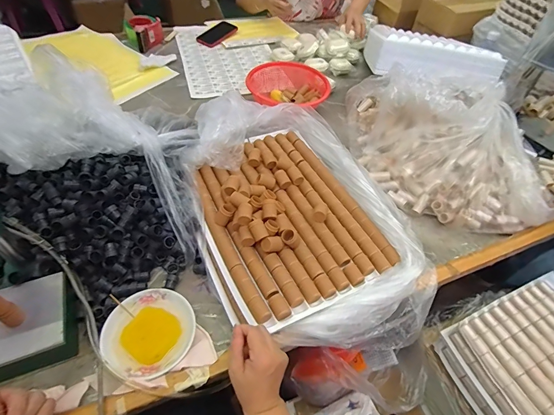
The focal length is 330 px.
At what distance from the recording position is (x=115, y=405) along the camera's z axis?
432 millimetres

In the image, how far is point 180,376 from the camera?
459 mm

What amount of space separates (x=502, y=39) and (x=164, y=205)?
3.771 feet

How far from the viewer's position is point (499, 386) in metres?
0.601

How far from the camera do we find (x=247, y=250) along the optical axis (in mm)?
580

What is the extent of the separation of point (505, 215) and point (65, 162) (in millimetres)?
863

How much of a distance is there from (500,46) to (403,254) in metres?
0.905

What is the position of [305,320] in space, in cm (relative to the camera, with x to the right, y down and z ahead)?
(4.4, 17.4, 50.3)

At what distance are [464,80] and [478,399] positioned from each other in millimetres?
684

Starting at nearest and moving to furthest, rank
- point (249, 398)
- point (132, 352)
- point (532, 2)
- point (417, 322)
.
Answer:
point (249, 398), point (132, 352), point (417, 322), point (532, 2)

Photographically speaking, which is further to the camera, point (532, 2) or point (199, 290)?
point (532, 2)

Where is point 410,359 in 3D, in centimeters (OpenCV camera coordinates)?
(31.2, 35.5, 76.3)

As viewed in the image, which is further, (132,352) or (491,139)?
(491,139)

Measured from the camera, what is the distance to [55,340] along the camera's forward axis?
1.484 ft

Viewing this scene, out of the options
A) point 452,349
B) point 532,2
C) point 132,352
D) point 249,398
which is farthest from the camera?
point 532,2

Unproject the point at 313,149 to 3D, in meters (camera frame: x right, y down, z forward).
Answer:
(0.087, -0.141, 0.789)

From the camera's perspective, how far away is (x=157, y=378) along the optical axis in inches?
17.78

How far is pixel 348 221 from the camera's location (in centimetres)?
63.6

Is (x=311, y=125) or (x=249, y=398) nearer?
(x=249, y=398)

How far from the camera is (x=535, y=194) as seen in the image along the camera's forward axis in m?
0.640

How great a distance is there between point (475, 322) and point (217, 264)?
1.742ft

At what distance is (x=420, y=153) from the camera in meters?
0.732

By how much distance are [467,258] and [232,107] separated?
0.566 m
